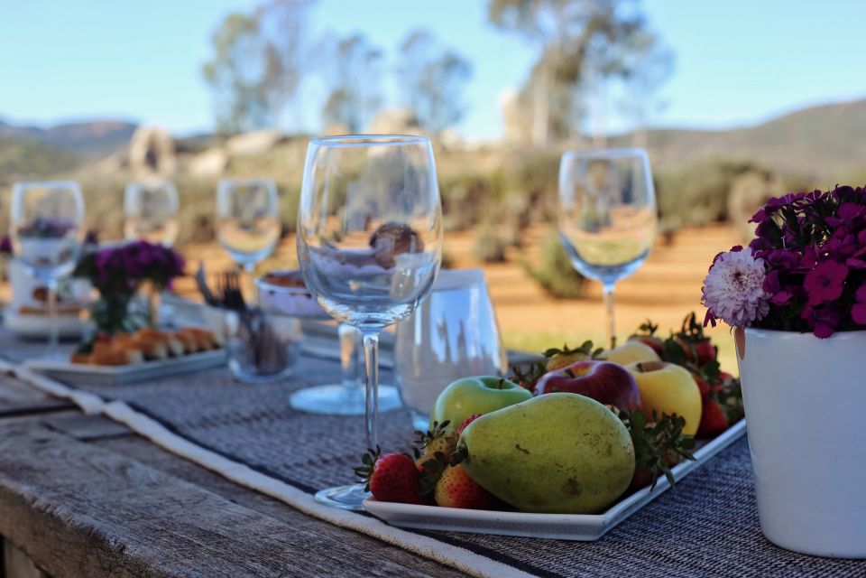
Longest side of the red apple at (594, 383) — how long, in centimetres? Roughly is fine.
6 cm

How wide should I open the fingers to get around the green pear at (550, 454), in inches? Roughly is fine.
3 in

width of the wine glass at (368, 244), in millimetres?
89 mm

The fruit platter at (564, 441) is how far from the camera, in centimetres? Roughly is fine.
81 cm

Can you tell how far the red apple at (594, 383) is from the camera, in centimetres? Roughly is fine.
92 cm

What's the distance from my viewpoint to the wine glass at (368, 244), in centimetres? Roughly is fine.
88 cm

